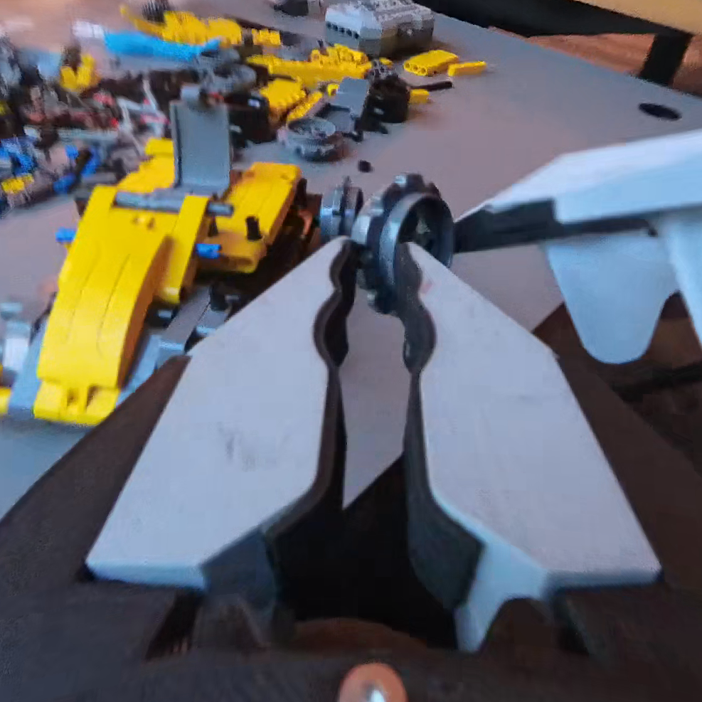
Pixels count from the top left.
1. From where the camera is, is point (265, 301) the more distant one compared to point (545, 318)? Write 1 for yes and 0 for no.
0
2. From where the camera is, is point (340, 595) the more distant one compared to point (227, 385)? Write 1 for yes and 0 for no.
1
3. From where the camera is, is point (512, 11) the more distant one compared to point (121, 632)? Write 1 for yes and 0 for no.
1
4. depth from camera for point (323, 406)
Somewhere near 8.6 centimetres.
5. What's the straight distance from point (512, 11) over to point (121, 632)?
Looks like 71.0 centimetres.
